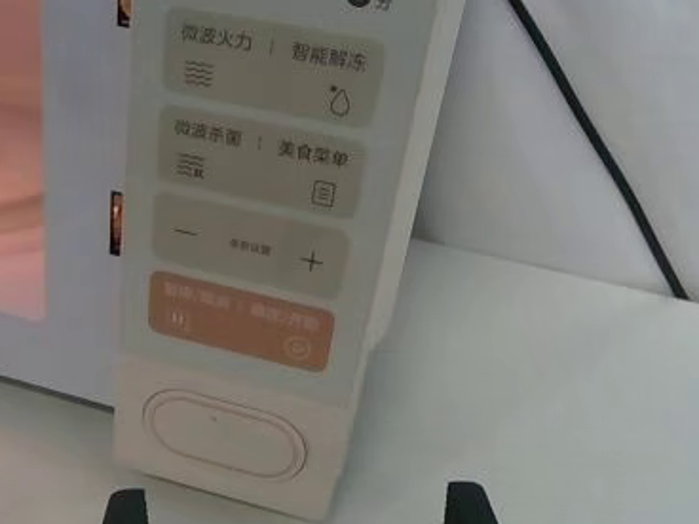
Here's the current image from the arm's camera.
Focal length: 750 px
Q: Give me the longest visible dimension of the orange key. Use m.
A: Maybe 0.060 m.
